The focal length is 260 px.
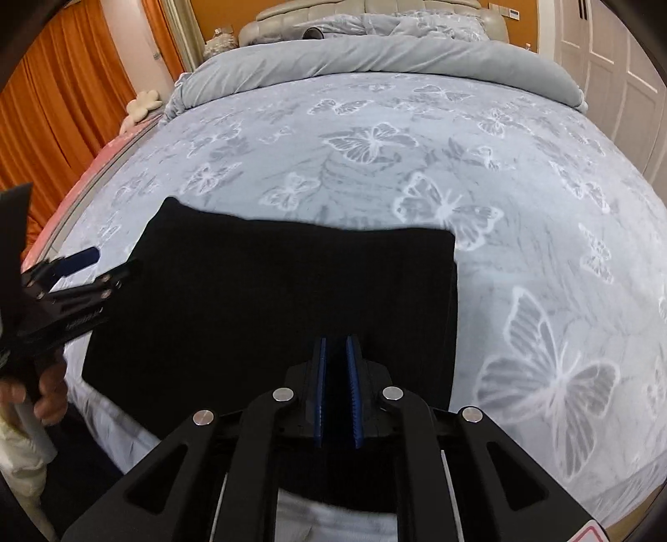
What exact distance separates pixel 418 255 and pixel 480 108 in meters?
0.493

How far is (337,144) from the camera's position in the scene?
35.3cm

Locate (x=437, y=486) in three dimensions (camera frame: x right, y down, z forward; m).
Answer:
(0.023, 0.045, 0.040)

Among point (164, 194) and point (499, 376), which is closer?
point (499, 376)

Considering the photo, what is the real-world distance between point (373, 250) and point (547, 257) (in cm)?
18.3

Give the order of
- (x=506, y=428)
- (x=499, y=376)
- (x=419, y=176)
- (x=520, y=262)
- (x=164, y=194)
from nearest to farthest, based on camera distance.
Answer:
(x=506, y=428), (x=499, y=376), (x=520, y=262), (x=419, y=176), (x=164, y=194)

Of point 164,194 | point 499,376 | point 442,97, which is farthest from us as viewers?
point 442,97

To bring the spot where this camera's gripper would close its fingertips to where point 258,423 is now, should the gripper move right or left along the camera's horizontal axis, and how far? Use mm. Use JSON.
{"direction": "left", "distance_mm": 23}

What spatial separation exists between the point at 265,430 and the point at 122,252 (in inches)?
16.96

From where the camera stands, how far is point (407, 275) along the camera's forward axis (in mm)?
161

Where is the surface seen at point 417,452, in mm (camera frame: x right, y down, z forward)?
(20, 42, 51)

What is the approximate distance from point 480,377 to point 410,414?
12.1 centimetres

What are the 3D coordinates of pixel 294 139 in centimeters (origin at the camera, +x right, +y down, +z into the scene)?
(-6.9, -23.7, 38.7)

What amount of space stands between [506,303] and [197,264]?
0.870 feet

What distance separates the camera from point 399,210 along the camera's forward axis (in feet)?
0.827

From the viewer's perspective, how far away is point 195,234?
0.223m

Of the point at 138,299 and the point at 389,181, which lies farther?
the point at 389,181

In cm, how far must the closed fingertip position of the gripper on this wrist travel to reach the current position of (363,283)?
5.4

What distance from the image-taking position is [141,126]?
1.326 m

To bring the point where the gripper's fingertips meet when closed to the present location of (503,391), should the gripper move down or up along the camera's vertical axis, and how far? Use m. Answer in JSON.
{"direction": "down", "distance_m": 0.042}

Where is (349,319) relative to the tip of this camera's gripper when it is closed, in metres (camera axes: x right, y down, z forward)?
(0.008, -0.013, 0.028)

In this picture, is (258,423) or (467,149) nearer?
(258,423)

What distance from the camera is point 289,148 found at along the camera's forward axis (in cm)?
37.2

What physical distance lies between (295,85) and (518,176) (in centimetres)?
75.9

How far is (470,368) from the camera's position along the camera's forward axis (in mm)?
158

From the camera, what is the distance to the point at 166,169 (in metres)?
0.468

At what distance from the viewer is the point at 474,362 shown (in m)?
0.159
